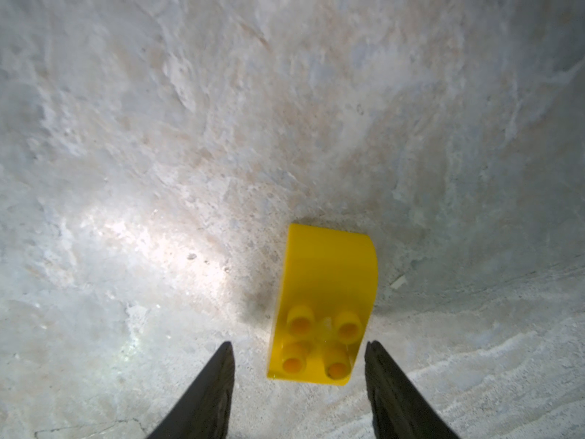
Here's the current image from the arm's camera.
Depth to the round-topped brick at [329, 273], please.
approx. 3 inches
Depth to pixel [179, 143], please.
approx. 3 inches
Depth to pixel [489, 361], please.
approx. 5 inches
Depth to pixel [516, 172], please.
approx. 4 inches
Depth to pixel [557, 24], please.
approx. 3 inches
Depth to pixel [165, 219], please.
approx. 4 inches
